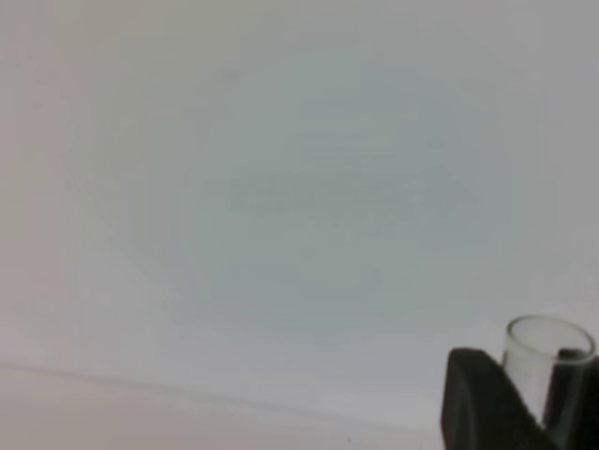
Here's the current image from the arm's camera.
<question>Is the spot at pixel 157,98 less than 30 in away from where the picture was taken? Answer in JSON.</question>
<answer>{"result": true}</answer>
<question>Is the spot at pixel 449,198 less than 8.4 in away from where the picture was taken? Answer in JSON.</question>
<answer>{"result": false}</answer>
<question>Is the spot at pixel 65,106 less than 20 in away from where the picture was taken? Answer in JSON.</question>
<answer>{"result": true}</answer>
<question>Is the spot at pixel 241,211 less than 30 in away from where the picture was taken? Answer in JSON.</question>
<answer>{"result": true}</answer>
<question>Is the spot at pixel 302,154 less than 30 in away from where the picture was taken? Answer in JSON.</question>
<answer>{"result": true}</answer>
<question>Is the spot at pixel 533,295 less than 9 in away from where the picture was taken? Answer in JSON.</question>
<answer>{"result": false}</answer>
